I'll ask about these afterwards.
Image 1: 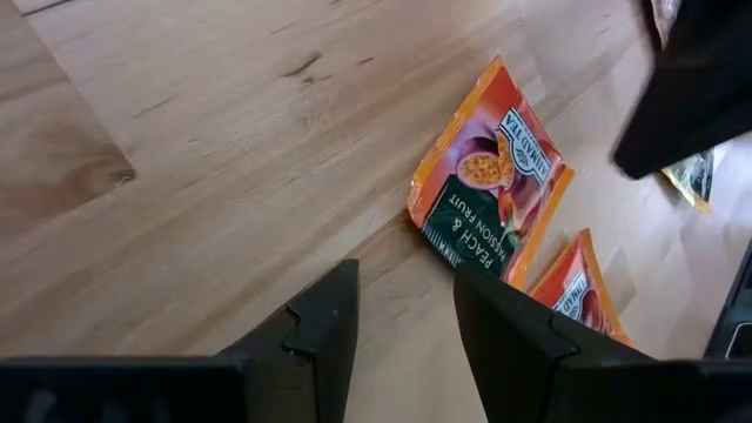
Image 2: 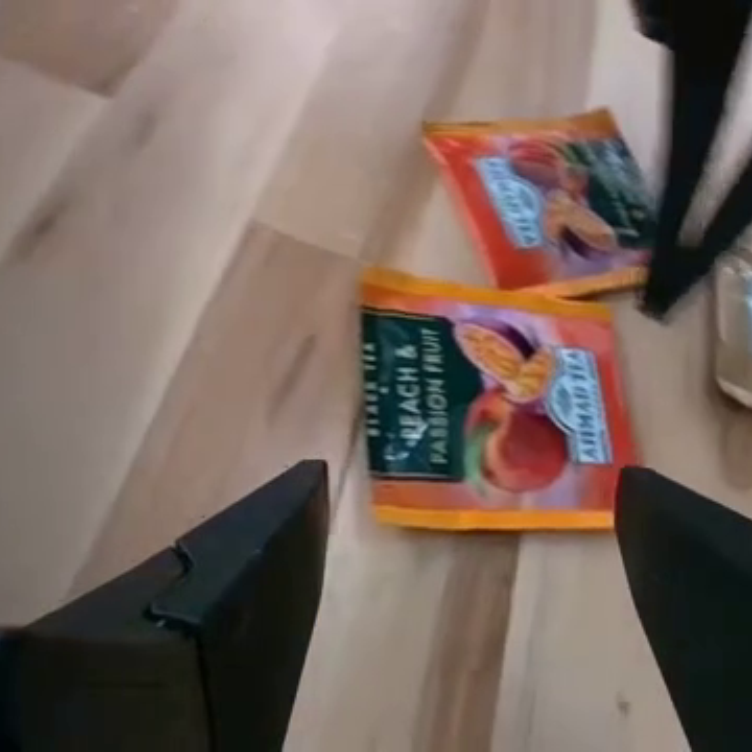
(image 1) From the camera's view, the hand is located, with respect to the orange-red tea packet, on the left.
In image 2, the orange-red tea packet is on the right.
